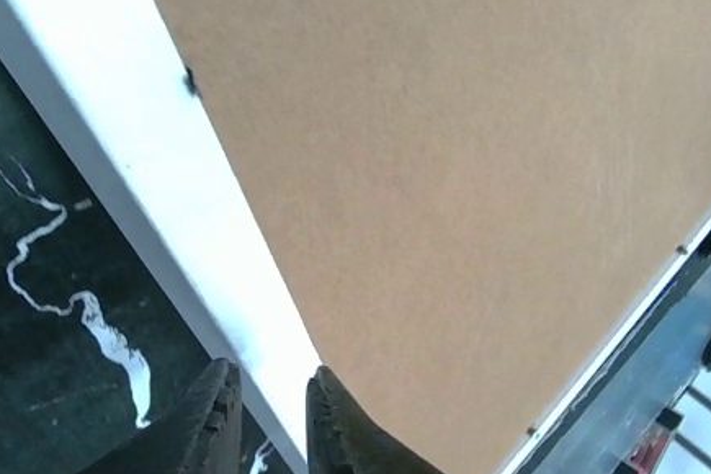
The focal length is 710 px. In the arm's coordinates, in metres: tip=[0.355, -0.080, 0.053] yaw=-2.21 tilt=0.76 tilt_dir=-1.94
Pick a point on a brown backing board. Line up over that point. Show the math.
Brown backing board: pixel (479, 56)
Going straight down, the gripper lands at: (237, 346)
Offset right in the picture ≈ 0.084 m
Offset up in the picture ≈ 0.041 m
Picture right, in the arm's axes = (cos(yaw), sin(yaw)) = (cos(-2.21), sin(-2.21)) = (-0.597, -0.803)
Picture up, in the arm's axes = (-sin(yaw), cos(yaw)) = (0.803, -0.597)
Move = offset right × picture right + offset up × picture up = 0.084 × (-0.597, -0.803) + 0.041 × (0.803, -0.597) = (-0.017, -0.092) m
Target = tip + move = (0.355, -0.080) + (-0.017, -0.092) = (0.338, -0.172) m
Length of the move = √((-0.017)² + (-0.092)²) = 0.094 m
Lined up before moving (within 0.02 m)? 0.094 ≥ 0.02, so no
